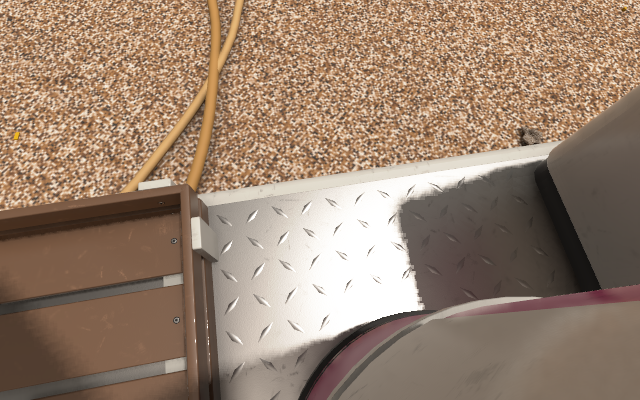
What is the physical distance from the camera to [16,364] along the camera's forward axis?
28.6 centimetres

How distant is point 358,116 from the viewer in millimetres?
693

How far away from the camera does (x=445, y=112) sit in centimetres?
70.3

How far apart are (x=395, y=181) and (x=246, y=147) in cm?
37.3

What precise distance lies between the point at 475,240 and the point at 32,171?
74.0 centimetres

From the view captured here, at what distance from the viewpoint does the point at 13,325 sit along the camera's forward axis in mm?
296

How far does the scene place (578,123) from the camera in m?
0.704

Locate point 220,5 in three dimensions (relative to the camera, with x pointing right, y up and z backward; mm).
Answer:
(-225, 440, -786)

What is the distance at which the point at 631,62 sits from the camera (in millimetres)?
765

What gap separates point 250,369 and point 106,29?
2.602 feet

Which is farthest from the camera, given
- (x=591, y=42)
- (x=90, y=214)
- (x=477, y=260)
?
(x=591, y=42)

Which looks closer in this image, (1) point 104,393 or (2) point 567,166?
(1) point 104,393

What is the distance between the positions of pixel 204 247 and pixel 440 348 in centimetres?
23.5

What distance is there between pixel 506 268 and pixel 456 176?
0.105 metres

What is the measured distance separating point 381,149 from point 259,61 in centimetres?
32.1

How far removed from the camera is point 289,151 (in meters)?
0.661

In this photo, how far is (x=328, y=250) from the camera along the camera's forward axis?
13.50 inches

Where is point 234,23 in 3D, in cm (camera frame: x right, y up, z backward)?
(-18.4, 37.9, -74.6)

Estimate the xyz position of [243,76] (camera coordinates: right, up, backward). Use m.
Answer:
(-0.158, 0.256, -0.719)

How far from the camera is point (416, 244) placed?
348mm

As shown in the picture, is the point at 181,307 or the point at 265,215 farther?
the point at 265,215

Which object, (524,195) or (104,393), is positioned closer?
(104,393)

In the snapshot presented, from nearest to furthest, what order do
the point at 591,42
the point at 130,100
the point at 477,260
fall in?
the point at 477,260 < the point at 130,100 < the point at 591,42
